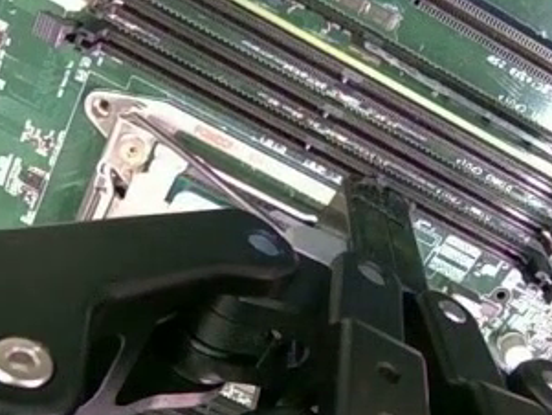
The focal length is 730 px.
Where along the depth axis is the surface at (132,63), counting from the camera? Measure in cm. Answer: Close to 19.2cm.
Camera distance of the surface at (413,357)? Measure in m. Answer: Roughly 0.100m from the viewpoint.
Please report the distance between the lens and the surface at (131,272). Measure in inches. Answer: The depth is 3.8in.
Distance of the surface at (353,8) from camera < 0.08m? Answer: No.
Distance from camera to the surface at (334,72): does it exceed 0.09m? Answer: Yes.
